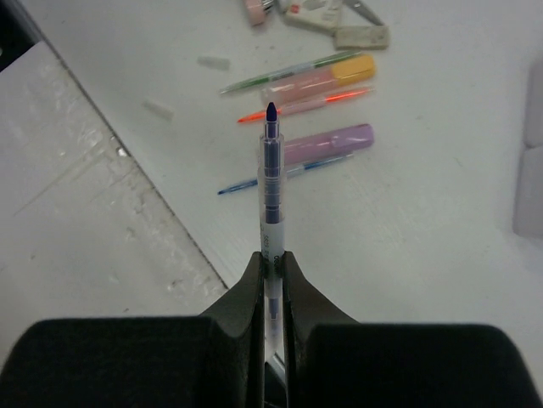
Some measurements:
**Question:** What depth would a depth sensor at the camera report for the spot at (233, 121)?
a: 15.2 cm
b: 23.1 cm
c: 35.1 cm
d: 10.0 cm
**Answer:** c: 35.1 cm

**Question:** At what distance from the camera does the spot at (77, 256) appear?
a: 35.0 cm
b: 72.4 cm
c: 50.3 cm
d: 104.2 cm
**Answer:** a: 35.0 cm

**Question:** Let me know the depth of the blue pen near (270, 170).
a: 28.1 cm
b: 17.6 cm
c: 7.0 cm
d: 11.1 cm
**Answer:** d: 11.1 cm

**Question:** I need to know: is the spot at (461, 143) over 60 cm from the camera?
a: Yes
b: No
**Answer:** b: No

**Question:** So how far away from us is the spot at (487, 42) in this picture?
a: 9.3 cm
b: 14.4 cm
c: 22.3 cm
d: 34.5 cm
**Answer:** d: 34.5 cm

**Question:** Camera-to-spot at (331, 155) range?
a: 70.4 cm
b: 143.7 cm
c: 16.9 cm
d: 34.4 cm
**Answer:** d: 34.4 cm

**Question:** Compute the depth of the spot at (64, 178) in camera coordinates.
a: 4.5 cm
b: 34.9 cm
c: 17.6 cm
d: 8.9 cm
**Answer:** b: 34.9 cm

